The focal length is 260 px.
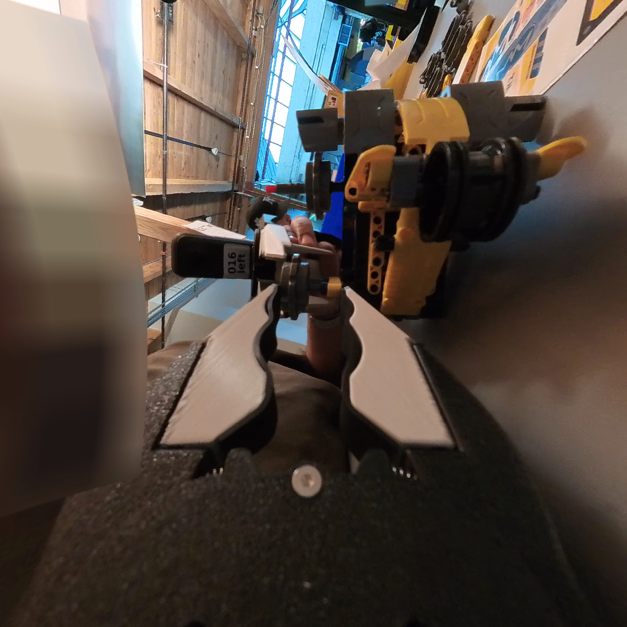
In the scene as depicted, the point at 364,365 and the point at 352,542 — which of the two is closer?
the point at 352,542

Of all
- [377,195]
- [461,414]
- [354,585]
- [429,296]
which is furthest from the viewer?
[429,296]

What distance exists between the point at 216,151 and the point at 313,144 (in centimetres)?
570.4

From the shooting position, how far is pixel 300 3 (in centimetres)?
499.1

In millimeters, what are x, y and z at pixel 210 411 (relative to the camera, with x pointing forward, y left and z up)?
(70, 27, -26)

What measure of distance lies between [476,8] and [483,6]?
0.094ft

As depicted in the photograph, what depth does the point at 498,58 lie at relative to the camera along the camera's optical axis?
0.202 meters

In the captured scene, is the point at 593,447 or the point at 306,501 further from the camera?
the point at 593,447

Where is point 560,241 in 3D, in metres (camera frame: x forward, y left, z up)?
(0.103, -0.096, 0.028)

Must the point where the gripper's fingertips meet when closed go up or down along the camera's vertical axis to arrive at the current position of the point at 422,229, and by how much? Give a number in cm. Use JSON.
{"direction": "up", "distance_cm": 1.7}

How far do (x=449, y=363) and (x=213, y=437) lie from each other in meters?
0.134

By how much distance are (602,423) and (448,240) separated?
0.069 m

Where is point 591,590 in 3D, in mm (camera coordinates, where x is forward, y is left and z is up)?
(65, -69, -69)

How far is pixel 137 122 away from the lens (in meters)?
2.126

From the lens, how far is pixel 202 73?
4000 mm

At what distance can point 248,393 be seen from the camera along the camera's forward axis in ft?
0.245

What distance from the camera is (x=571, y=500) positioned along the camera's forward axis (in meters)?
0.075

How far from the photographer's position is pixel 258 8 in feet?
15.269

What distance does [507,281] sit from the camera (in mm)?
124

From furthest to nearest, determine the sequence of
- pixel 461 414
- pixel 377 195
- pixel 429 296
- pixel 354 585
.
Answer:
pixel 429 296 → pixel 377 195 → pixel 461 414 → pixel 354 585

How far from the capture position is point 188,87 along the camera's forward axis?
3.544 meters

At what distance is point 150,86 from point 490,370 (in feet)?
14.973

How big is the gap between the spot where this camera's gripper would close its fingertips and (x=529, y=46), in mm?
203

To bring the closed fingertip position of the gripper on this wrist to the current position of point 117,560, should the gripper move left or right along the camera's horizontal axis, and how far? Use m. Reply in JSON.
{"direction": "left", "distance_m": 0.031}

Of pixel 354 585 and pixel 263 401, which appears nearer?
pixel 354 585

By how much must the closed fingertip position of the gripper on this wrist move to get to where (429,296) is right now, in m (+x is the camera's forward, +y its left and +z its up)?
(0.003, -0.068, -0.004)

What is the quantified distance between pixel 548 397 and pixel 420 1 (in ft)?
13.620
